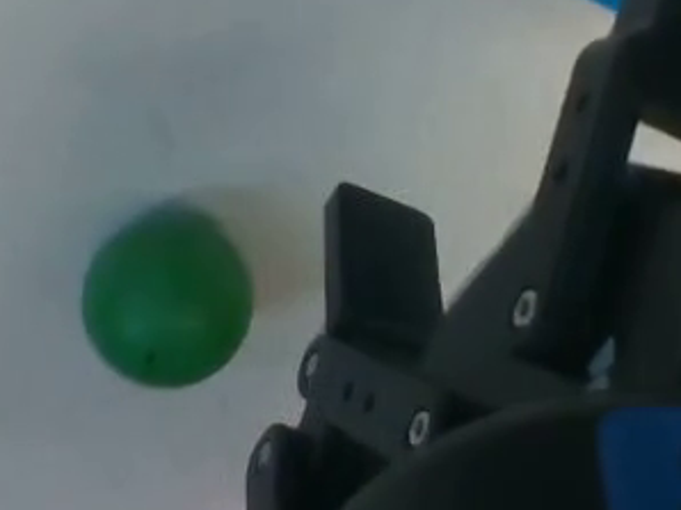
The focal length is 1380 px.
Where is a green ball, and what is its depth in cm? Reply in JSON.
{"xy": [167, 284], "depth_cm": 33.3}
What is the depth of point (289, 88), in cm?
33.9
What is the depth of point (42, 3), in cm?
32.3
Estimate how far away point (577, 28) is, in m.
0.329
